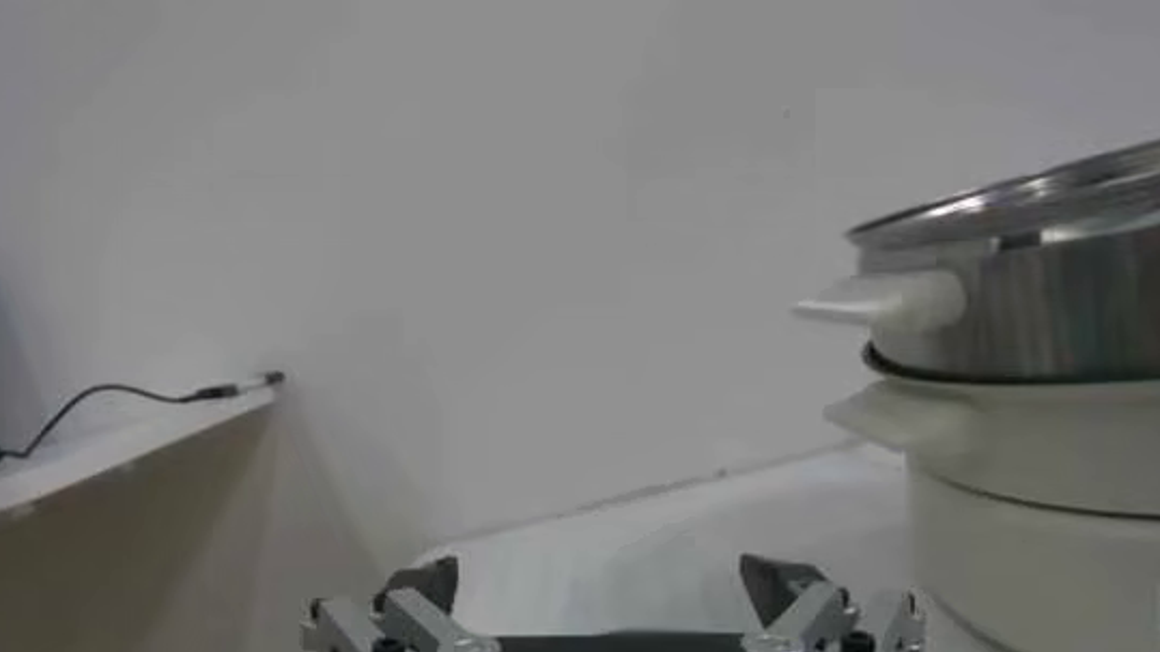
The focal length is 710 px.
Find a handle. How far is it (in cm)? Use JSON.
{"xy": [909, 300], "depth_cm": 30.9}
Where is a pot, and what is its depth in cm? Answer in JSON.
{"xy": [1062, 276], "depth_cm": 26.9}
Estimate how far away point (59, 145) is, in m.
0.720
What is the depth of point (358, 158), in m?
0.692
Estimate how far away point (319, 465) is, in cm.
76.3
